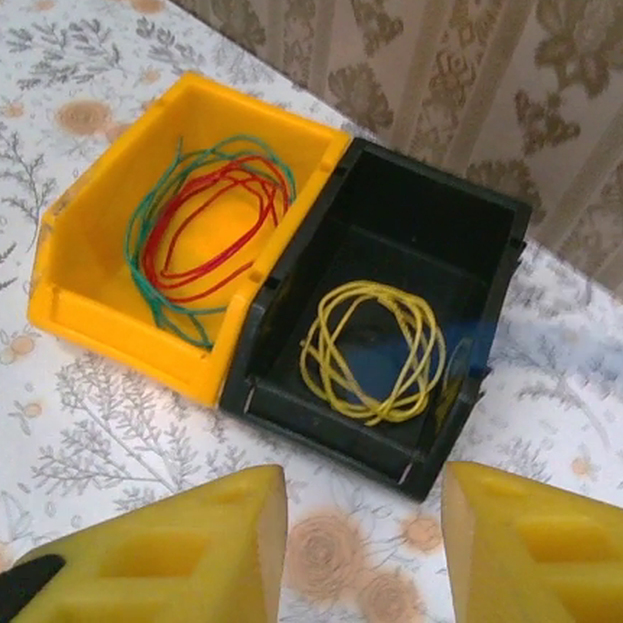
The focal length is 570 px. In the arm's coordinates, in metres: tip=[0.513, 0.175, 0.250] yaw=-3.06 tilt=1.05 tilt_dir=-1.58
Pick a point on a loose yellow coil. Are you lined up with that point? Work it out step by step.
Loose yellow coil: pixel (376, 349)
Spot straight below the gripper: (294, 607)
Error right in the picture: about 0.045 m
Error up in the picture: about 0.144 m
Picture right, in the arm's axes = (cos(yaw), sin(yaw)) = (cos(-3.06), sin(-3.06)) = (-0.997, -0.082)
Picture up, in the arm's axes = (-sin(yaw), cos(yaw)) = (0.082, -0.997)
Move = error right * picture right + error up * picture up = 0.045 * (-0.997, -0.082) + 0.144 * (0.082, -0.997) = (-0.033, -0.147) m
Target = tip + move = (0.513, 0.175) + (-0.033, -0.147) = (0.480, 0.028) m
Length of the move = sqrt((-0.033)^2 + (-0.147)^2) = 0.151 m
Lined up (within 0.02 m)? 0.151 >= 0.02, so no
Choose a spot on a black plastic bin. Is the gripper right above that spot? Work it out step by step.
Black plastic bin: pixel (398, 218)
Spot straight below the gripper: (294, 607)
Error right in the picture: about 0.059 m
Error up in the picture: about 0.231 m
Picture right, in the arm's axes = (cos(yaw), sin(yaw)) = (cos(-3.06), sin(-3.06)) = (-0.997, -0.082)
Picture up, in the arm's axes = (-sin(yaw), cos(yaw)) = (0.082, -0.997)
Move = error right * picture right + error up * picture up = 0.059 * (-0.997, -0.082) + 0.231 * (0.082, -0.997) = (-0.040, -0.235) m
Target = tip + move = (0.513, 0.175) + (-0.040, -0.235) = (0.473, -0.060) m
Length of the move = sqrt((-0.040)^2 + (-0.235)^2) = 0.238 m
Lined up (within 0.02 m)? 0.238 >= 0.02, so no
